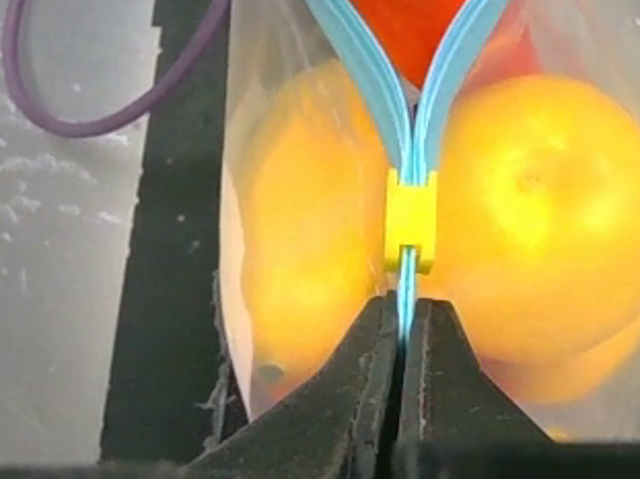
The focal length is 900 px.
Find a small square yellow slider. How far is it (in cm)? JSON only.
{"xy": [410, 200], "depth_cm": 13.7}
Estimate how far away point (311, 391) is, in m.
0.10
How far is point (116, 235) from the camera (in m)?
0.43
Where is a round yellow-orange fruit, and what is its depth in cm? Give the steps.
Location: (556, 190)
Endpoints: (536, 365), (571, 80)
Size in the image = sqrt((571 - 536)^2 + (365 - 80)^2) = 287 px
Real size ≈ 7.4 cm
Distance from the camera = focal length * real size / size in the image = 900 * 7.4 / 287 = 23.2 cm
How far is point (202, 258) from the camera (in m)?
0.43
